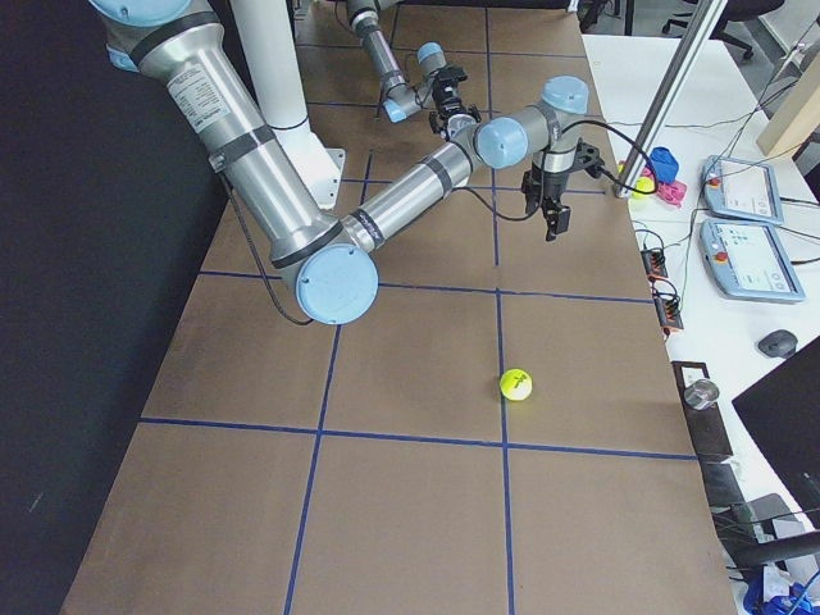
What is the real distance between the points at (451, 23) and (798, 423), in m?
1.955
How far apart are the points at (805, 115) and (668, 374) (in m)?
1.174
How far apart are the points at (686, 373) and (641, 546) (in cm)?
44.1
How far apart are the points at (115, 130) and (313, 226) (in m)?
0.648
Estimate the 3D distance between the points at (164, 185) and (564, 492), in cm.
118.7
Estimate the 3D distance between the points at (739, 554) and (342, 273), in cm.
100.0
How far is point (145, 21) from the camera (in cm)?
51.2
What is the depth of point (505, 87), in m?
1.780
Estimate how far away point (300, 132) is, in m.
1.298
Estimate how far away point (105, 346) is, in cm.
104.1
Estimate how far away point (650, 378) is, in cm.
109.1
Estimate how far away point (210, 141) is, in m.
0.594
